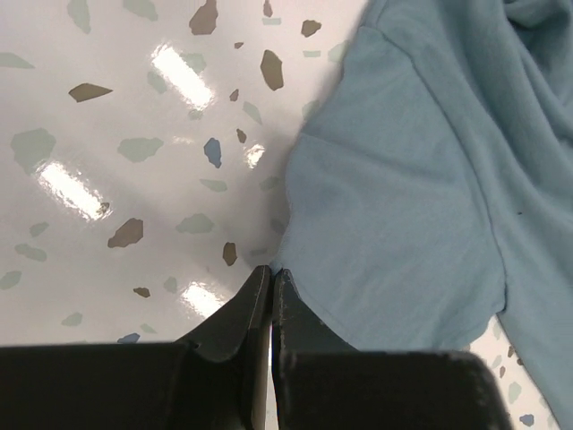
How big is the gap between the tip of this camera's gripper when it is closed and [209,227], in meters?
0.06

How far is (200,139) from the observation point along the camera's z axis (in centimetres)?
18.7

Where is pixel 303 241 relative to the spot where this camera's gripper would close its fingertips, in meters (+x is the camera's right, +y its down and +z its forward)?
(0.015, -0.011, 0.055)

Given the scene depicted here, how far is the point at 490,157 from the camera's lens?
0.23m

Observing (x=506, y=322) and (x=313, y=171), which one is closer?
(x=313, y=171)

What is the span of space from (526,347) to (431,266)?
129 mm

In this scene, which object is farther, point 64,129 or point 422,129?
point 422,129

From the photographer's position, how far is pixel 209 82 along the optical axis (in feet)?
0.60

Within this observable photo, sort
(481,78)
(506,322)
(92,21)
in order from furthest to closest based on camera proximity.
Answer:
(506,322), (481,78), (92,21)

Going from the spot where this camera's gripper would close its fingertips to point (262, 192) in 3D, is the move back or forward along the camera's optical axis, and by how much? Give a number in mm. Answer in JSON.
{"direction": "forward", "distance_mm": 53}

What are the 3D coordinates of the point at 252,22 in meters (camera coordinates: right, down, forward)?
(-0.022, -0.104, 0.185)

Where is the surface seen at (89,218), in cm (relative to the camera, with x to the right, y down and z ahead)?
(-10.3, 0.0, 17.6)

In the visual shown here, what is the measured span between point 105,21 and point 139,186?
80 millimetres

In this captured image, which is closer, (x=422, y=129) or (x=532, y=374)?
(x=422, y=129)

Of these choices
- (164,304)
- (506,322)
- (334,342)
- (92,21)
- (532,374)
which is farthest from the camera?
(532,374)

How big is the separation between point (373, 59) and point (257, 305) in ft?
0.56

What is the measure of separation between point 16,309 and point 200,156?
119 mm

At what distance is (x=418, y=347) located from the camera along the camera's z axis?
24.1cm

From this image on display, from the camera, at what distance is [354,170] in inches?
8.20

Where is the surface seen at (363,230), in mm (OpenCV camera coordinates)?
(43, 8, 214)

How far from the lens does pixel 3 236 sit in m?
0.17

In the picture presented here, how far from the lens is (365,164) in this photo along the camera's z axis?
210 millimetres

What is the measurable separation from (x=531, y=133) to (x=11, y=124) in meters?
0.29

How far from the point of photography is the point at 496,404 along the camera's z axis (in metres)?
0.03

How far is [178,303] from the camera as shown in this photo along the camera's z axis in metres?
0.20

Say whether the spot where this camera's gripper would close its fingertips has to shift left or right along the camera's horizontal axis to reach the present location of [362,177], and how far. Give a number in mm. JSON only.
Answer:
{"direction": "right", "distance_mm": 50}

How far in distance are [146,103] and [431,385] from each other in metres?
0.18
